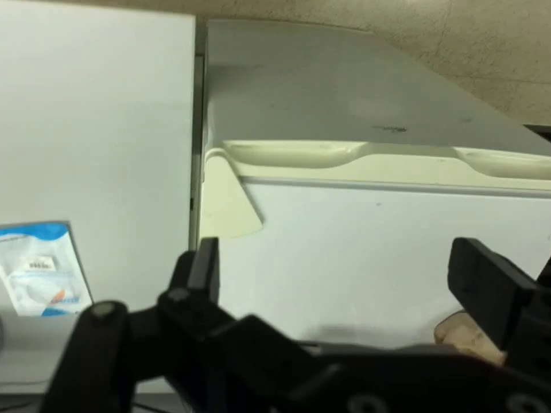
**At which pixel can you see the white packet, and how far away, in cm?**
[40, 275], 70.6 cm

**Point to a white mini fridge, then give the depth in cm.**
[404, 240], 56.1 cm

